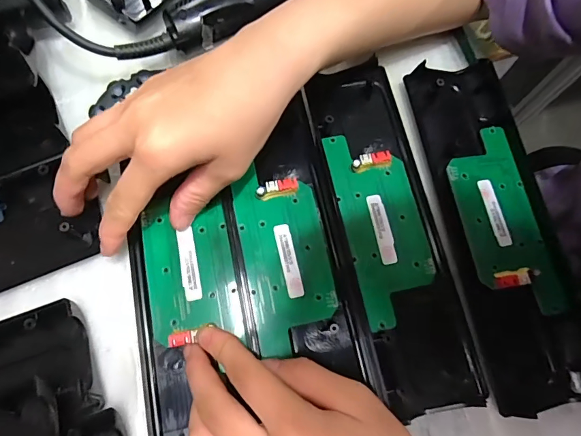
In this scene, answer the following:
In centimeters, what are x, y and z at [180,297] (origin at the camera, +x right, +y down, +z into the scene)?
(-6.9, 5.0, 25.0)

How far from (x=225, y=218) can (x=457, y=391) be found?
184 millimetres

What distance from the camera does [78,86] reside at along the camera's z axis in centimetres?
30.6

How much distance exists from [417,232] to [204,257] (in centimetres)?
14.4

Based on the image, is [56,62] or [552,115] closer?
[56,62]

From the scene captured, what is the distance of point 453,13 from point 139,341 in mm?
320

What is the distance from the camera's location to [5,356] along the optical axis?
0.244 meters

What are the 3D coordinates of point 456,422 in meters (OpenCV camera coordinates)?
(0.103, 0.127, 0.240)

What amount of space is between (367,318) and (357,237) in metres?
0.054

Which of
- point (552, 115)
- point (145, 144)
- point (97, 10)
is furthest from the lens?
point (552, 115)

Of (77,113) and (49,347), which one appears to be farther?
(77,113)

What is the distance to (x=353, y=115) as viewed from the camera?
30.4 centimetres

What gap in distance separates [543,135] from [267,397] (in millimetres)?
1246

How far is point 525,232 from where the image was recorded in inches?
10.61

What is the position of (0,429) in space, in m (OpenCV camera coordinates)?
(-0.153, 0.112, 0.210)

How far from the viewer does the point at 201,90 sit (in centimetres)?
20.8

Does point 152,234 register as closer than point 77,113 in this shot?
Yes

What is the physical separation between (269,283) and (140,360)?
9.3cm

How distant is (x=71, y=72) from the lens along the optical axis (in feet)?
1.013

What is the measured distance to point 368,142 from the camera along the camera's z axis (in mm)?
296

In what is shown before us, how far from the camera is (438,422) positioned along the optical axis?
0.787ft

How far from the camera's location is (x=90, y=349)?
249 mm

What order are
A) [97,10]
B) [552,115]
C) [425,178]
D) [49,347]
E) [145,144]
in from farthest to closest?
[552,115] > [97,10] > [425,178] > [49,347] > [145,144]
